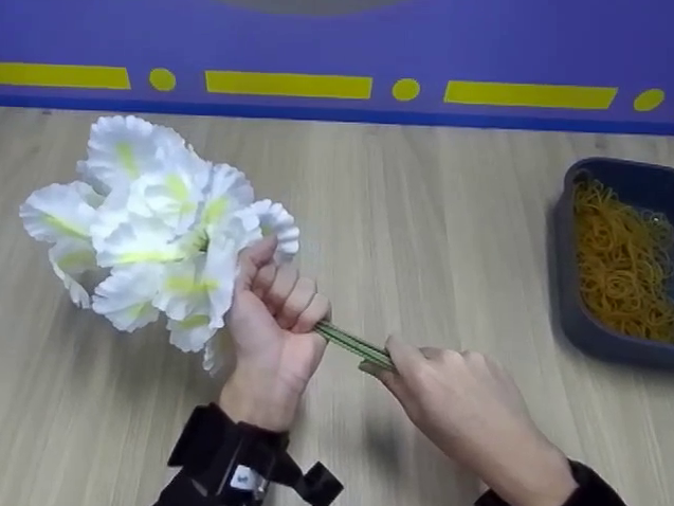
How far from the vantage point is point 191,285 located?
0.43 m

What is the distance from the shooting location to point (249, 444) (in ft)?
1.28

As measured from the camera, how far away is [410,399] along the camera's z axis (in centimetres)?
42.9

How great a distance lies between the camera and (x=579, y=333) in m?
0.61

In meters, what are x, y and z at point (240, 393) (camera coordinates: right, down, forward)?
(-0.072, 0.104, 0.403)

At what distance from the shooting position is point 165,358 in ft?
1.85

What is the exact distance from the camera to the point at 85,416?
0.52 metres

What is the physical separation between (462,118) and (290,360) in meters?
0.50

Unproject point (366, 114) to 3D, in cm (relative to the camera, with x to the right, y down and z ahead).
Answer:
(3.8, -18.7, 78.1)

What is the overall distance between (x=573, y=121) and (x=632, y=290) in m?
0.28

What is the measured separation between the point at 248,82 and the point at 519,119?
370 mm

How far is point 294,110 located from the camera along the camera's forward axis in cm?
78.0

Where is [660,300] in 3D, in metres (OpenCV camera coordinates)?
(0.350, 0.054, 0.643)

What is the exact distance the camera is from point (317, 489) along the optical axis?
1.294ft

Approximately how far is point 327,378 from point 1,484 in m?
0.32

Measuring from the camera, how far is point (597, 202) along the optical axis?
69.7cm
